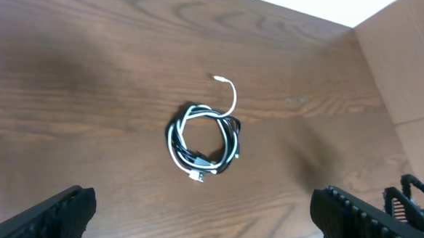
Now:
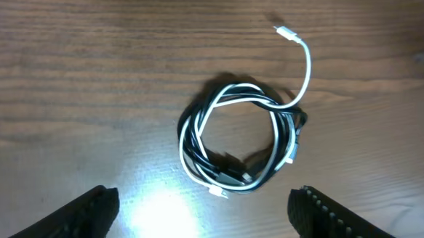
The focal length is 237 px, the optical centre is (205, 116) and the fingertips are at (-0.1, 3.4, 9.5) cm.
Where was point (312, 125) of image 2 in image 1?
[243, 134]
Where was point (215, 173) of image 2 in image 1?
[193, 158]
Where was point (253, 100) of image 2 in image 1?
[207, 114]
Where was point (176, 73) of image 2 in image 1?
[161, 100]
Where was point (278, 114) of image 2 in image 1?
[223, 121]
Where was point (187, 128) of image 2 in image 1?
[172, 130]
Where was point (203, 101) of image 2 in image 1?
[179, 114]
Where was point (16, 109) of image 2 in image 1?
[60, 115]
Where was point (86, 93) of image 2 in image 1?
[108, 108]
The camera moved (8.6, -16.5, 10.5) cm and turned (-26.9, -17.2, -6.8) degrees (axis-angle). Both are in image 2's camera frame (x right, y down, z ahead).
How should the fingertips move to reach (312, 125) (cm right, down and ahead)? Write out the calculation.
Match in image 1: (243, 134)
Lens distortion: small
Without the rotation = (243, 134) rotated by (26.9, 17.2, 6.8) degrees = (334, 23)
Parallax in y = 23 − 125 = -102 px
Pixels from centre = 23 − 116 = -93 px
Depth = (focal length × move down − pixels from centre × move ahead) / parallax = (237 × (-16.5) − (-93) × 10.5) / (-102) = (-3910.5 − (-976.5)) / (-102) = -2934 / (-102) = 28.8 cm
Right of the camera = (x − centre x) × depth / focal length = (312 − 205) × 28.8 / 237 = 13.0 cm
Down from the camera = (y − centre y) × depth / focal length = (125 − 116) × 28.8 / 237 = 1.1 cm
From the fingertips = (right, down, depth) − fingertips = (13.0, 1.1, 28.8) − (-0.1, 3.4, 9.5) = (13.1, -2.3, 19.3) cm
Between the fingers? no
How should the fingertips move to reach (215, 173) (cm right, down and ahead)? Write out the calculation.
Match in image 1: (193, 158)
Lens distortion: small
Without the rotation = (193, 158) rotated by (26.9, 17.2, 6.8) degrees = (269, 46)
Parallax in y = 46 − 173 = -127 px
Pixels from centre = 46 − 116 = -70 px
Depth = (focal length × move down − pixels from centre × move ahead) / parallax = (237 × (-16.5) − (-70) × 10.5) / (-127) = (-3910.5 − (-735)) / (-127) = -3175.5 / (-127) = 25.0 cm
Right of the camera = (x − centre x) × depth / focal length = (215 − 205) × 25.0 / 237 = 1.1 cm
Down from the camera = (y − centre y) × depth / focal length = (173 − 116) × 25.0 / 237 = 6.0 cm
From the fingertips = (right, down, depth) − fingertips = (1.1, 6.0, 25.0) − (-0.1, 3.4, 9.5) = (1.2, 2.6, 15.5) cm
Between the fingers? no
